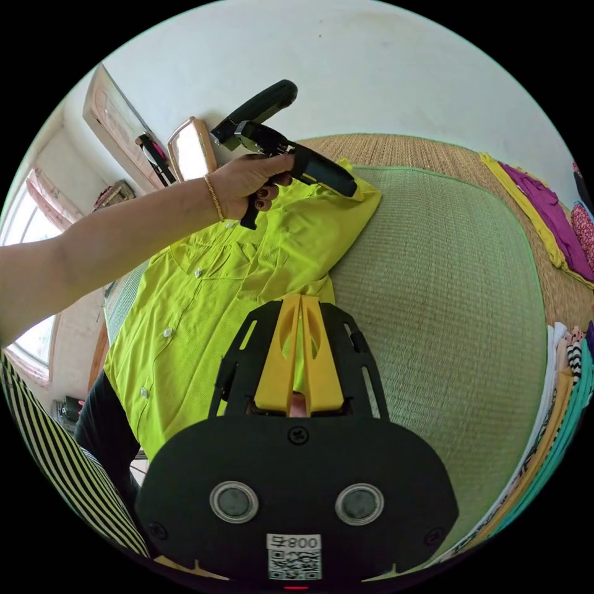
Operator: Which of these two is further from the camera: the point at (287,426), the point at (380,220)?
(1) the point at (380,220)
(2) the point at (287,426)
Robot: (1) the point at (380,220)
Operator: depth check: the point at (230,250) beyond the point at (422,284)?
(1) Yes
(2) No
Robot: (1) Yes
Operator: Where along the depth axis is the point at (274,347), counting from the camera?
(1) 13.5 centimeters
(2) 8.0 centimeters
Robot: (2) 8.0 centimeters
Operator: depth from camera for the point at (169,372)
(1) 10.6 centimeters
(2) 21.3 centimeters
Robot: (2) 21.3 centimeters
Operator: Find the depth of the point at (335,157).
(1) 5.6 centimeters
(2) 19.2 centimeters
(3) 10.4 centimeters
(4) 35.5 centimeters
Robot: (4) 35.5 centimeters
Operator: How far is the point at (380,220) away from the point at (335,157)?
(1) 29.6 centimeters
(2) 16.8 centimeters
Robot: (1) 29.6 centimeters
